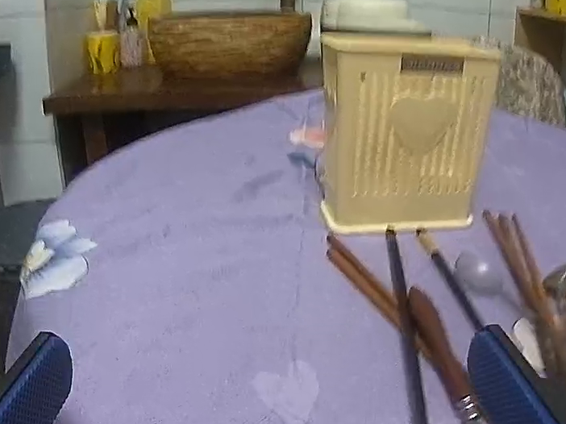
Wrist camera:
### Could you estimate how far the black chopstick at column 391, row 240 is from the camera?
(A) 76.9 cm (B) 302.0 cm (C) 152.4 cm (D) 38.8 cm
D

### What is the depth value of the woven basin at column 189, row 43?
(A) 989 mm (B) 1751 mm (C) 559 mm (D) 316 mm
A

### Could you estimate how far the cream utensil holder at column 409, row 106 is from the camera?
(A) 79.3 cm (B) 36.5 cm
B

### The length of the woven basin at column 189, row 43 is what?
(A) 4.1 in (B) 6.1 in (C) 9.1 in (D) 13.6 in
D

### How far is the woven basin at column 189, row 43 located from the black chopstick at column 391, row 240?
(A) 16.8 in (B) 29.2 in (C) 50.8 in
B

